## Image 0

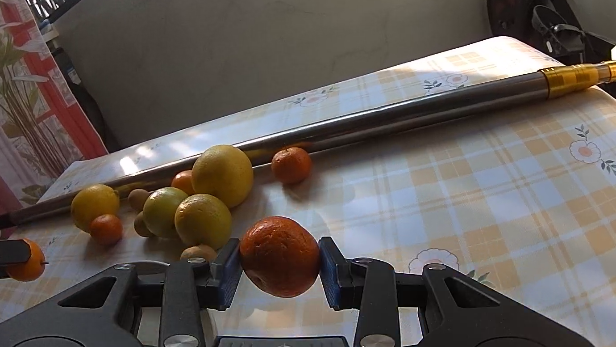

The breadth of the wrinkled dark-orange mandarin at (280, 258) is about 0.03 m.
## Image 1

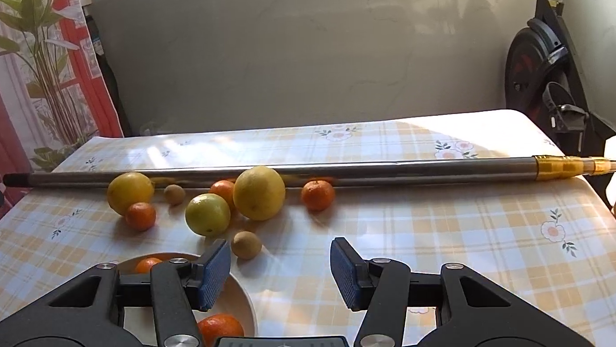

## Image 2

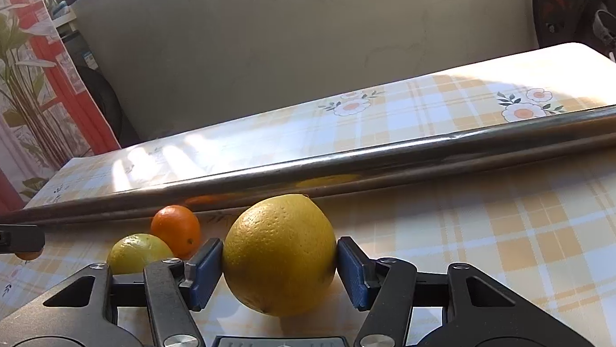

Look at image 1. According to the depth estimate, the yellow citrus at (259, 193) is 0.34 m from the camera.
